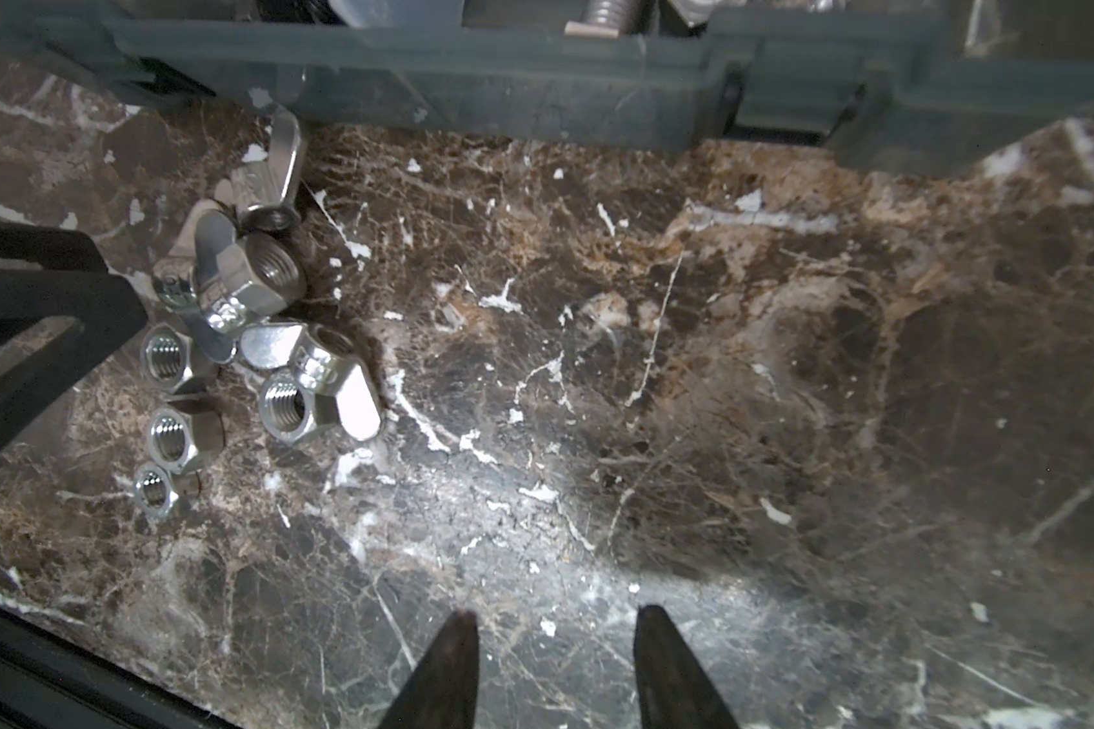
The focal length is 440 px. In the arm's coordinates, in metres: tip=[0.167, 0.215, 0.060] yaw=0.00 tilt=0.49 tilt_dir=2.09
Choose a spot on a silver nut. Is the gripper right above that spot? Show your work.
Silver nut: at (186, 428)
Going straight down, the gripper lands at: (593, 540)
Error right in the image ≈ -0.154 m
Error up in the image ≈ 0.032 m
Image right, in the arm's axes = (cos(yaw), sin(yaw)) = (cos(0.00), sin(0.00)) = (1.000, 0.000)
Image up, in the arm's axes = (-sin(yaw), cos(yaw)) = (0.000, 1.000)
Move = error right · image right + error up · image up = -0.154 · (1.000, 0.000) + 0.032 · (0.000, 1.000) = (-0.154, 0.032) m
Target = tip + move = (0.167, 0.215) + (-0.154, 0.032) = (0.013, 0.247) m
Length of the move = √((-0.154)² + 0.032²) = 0.157 m
Lined up (within 0.02 m)? 0.157 ≥ 0.02, so no
